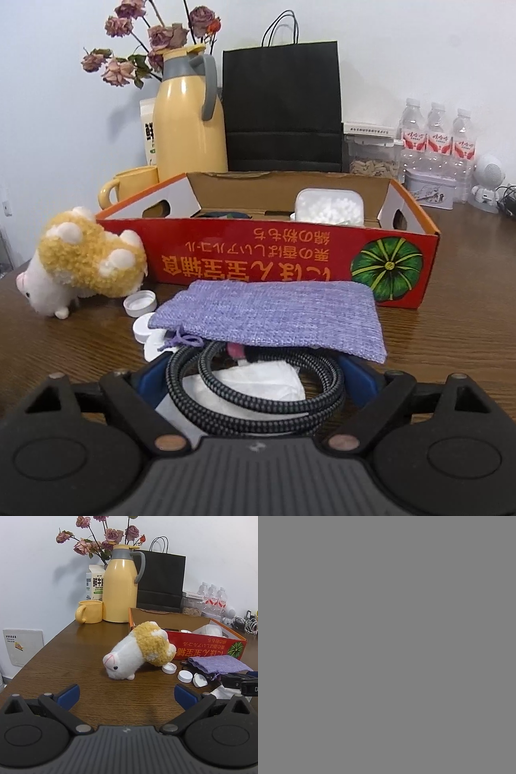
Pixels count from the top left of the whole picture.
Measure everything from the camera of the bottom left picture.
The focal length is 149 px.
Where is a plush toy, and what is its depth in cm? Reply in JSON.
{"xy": [138, 652], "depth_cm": 23.1}
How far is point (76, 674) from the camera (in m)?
0.26
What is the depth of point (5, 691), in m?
0.19
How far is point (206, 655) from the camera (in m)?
0.33
